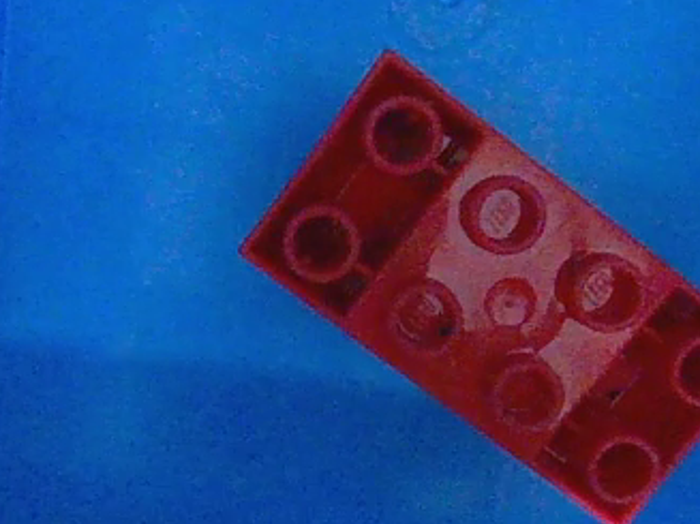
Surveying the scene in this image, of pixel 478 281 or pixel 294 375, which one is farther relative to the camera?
pixel 294 375

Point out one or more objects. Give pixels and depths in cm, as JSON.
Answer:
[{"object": "red lego", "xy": [510, 287], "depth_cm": 10.4}, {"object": "blue compartment floor", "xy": [157, 71], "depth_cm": 12.1}]

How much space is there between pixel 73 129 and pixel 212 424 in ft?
0.157

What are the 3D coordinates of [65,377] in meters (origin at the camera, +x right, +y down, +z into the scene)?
(-0.043, 0.018, 0.124)

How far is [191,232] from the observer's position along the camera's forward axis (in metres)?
0.122

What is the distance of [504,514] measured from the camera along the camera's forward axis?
0.422 feet

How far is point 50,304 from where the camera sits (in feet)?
0.403

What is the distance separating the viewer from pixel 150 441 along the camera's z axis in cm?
12.5

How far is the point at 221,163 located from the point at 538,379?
0.054 meters

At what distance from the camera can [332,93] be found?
0.123 metres

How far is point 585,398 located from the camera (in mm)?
107

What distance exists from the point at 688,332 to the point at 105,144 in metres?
0.083

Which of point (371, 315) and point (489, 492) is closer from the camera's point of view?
point (371, 315)

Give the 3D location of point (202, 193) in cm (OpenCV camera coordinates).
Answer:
(-2.2, -1.0, 12.3)

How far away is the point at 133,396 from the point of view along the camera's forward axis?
0.124m

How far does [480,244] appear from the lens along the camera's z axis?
10.3 centimetres
